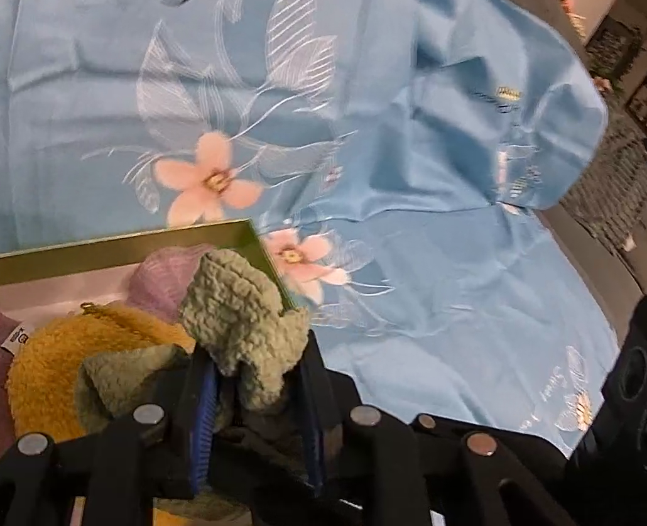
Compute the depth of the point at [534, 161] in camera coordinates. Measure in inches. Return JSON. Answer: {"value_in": 25.5}
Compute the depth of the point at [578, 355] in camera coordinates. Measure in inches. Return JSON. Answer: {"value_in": 20.9}
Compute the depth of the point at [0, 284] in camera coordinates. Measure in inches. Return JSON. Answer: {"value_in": 7.6}
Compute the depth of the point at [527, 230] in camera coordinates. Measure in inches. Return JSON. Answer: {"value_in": 27.7}
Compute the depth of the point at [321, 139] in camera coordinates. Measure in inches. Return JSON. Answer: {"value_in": 11.9}
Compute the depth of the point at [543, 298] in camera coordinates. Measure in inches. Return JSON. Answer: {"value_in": 22.6}
